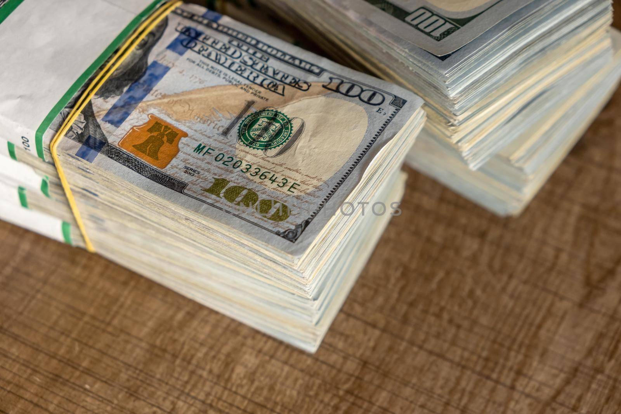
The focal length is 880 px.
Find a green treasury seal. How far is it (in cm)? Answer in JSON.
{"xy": [265, 129], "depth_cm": 28.1}
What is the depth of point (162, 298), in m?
0.308
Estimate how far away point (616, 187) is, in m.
0.336
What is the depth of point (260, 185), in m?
0.270
